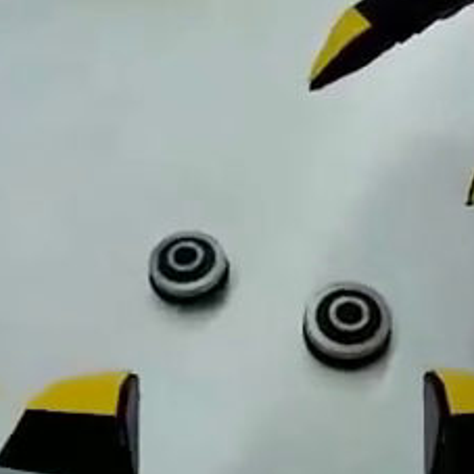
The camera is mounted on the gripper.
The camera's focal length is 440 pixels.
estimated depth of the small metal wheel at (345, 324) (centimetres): 19.5
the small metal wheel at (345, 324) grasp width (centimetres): 4.1
